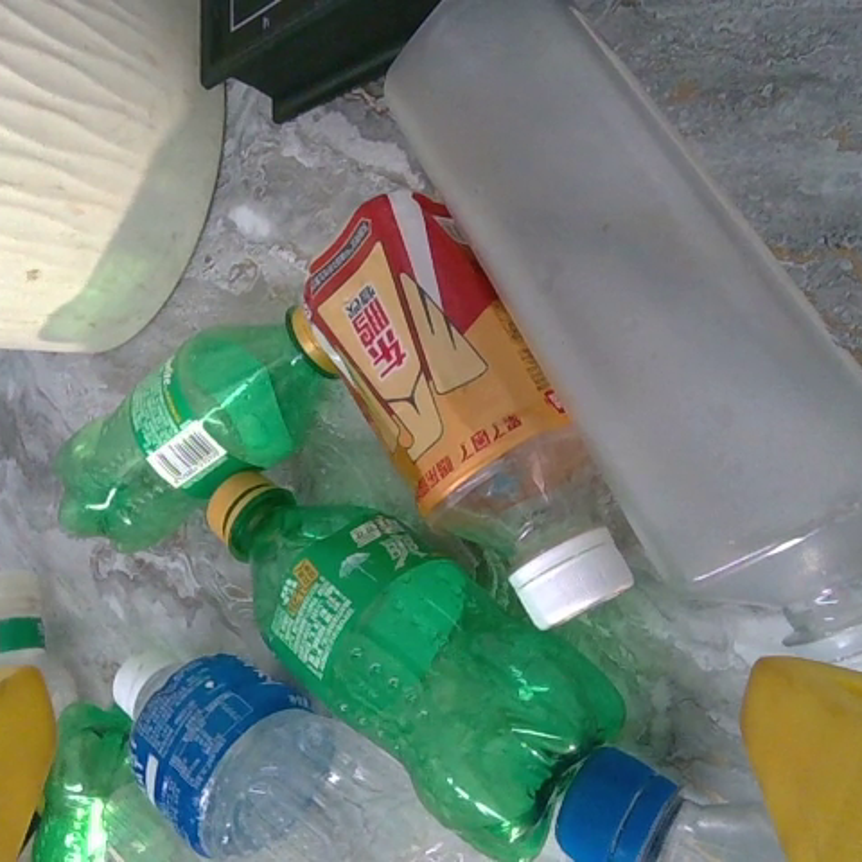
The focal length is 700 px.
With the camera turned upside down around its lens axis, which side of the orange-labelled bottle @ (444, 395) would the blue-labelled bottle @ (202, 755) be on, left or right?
right

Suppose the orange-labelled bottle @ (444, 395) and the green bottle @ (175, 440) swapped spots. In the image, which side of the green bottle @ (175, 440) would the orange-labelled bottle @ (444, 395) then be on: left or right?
left

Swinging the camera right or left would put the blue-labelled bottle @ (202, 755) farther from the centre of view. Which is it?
right

